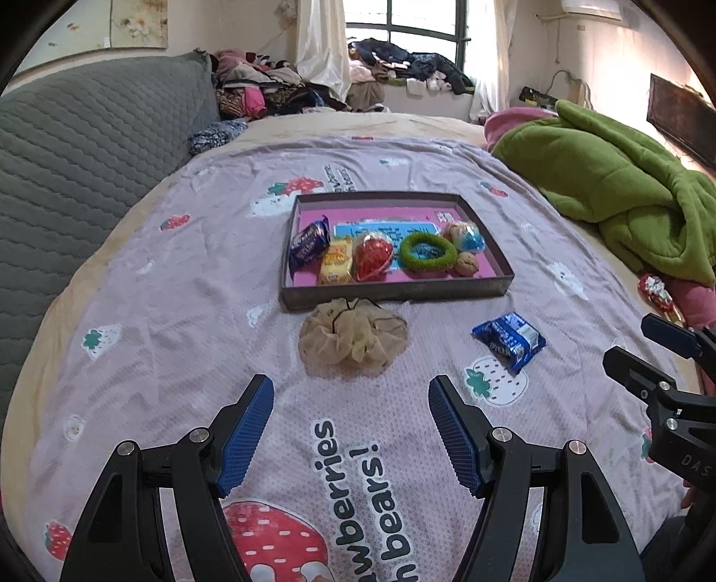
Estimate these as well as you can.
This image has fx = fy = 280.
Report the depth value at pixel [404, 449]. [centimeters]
The camera is 20.3 centimeters from pixel [404, 449].

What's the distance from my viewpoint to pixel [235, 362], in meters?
It's 0.262 meters away.

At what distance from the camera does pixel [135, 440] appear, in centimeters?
Close to 18.8 centimeters.

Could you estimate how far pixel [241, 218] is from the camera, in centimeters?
Estimated at 44.9 centimeters.

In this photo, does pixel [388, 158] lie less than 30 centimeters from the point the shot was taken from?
No.

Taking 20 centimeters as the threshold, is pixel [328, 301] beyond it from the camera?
Yes.

